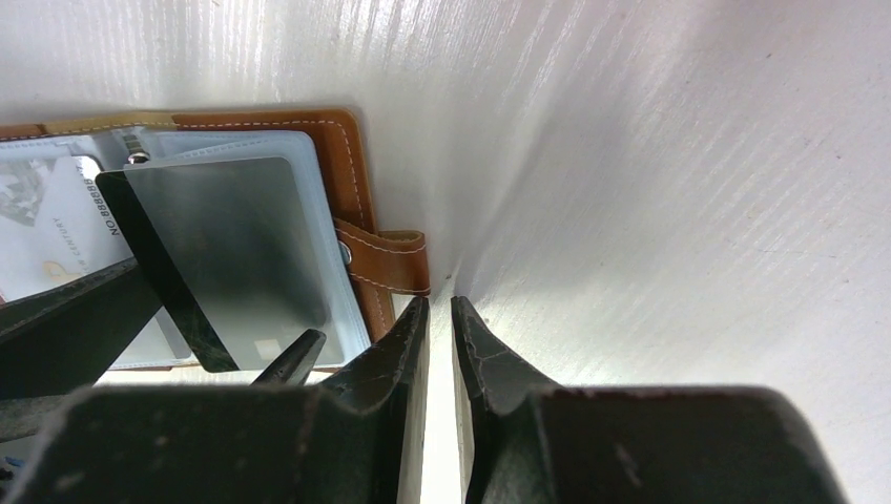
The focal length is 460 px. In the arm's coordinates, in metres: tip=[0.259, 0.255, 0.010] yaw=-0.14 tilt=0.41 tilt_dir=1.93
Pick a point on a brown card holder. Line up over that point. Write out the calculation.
Brown card holder: at (388, 265)
Going straight down, the gripper lands at: (440, 298)
Offset right in the image ≈ -0.015 m
Offset up in the image ≈ 0.015 m
Image right, in the arm's axes = (cos(yaw), sin(yaw)) = (cos(-0.14), sin(-0.14)) = (0.990, -0.140)
Image up, in the arm's axes = (-sin(yaw), cos(yaw)) = (0.140, 0.990)
Move = offset right * image right + offset up * image up = -0.015 * (0.990, -0.140) + 0.015 * (0.140, 0.990) = (-0.013, 0.017) m
Goal = tip + move = (0.259, 0.255) + (-0.013, 0.017) = (0.246, 0.272) m
Distance to move = sqrt((-0.013)^2 + 0.017^2) = 0.021 m
Already lined up (within 0.02 m)? 0.021 >= 0.02, so no
